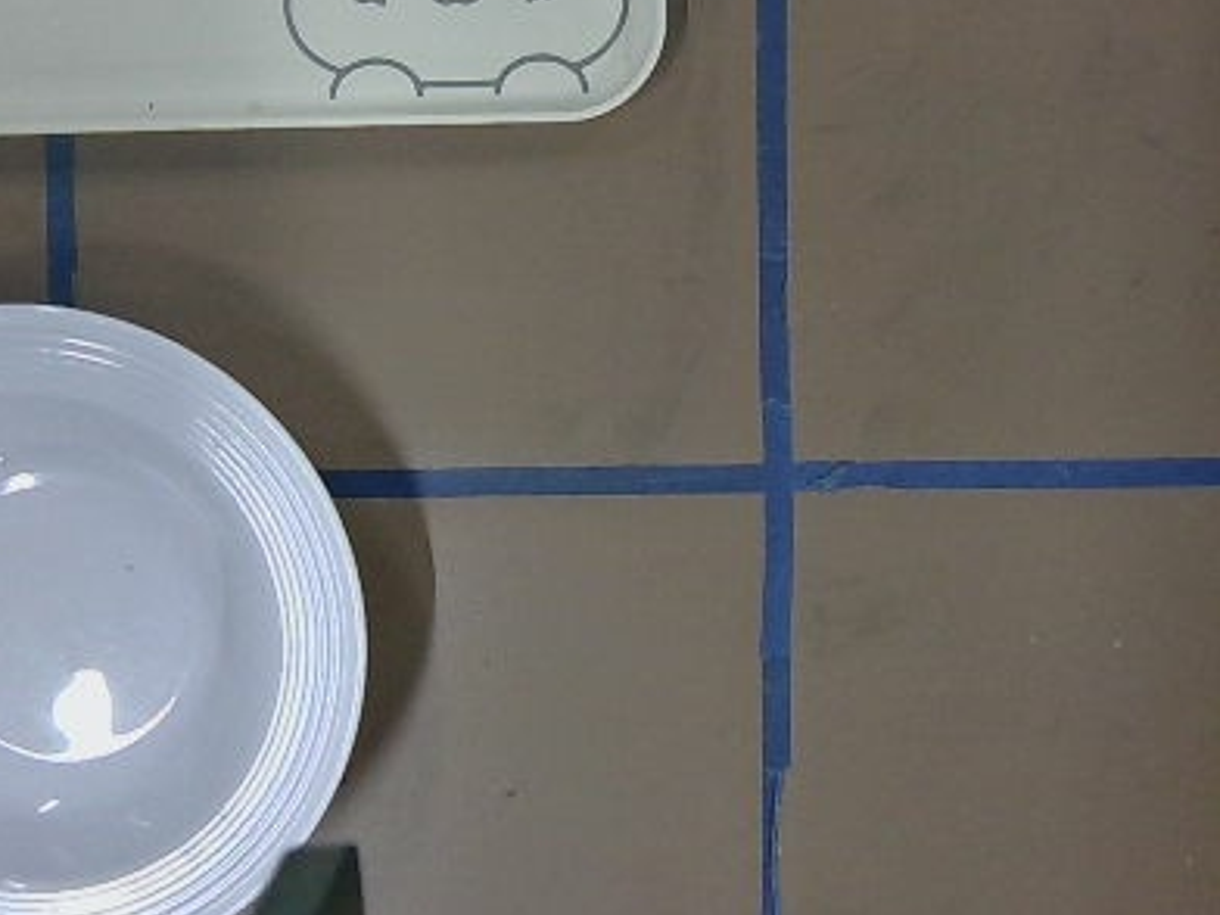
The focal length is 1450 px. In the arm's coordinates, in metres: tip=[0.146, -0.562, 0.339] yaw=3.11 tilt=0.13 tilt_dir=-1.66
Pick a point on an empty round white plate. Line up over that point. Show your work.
Empty round white plate: at (14, 642)
Going straight down, the gripper lands at: (721, 535)
Offset right in the picture ≈ -0.242 m
Offset up in the picture ≈ -0.032 m
Picture right, in the arm's axes = (cos(yaw), sin(yaw)) = (cos(3.11), sin(3.11)) = (-1.000, 0.032)
Picture up, in the arm's axes = (-sin(yaw), cos(yaw)) = (-0.032, -1.000)
Move = offset right × picture right + offset up × picture up = -0.242 × (-1.000, 0.032) + (-0.032) × (-0.032, -1.000) = (0.243, 0.024) m
Goal = tip + move = (0.146, -0.562) + (0.243, 0.024) = (0.389, -0.538) m
Length of the move = √(0.243² + 0.024²) = 0.244 m
Lined up to begin with (within 0.02 m)? 0.244 ≥ 0.02, so no
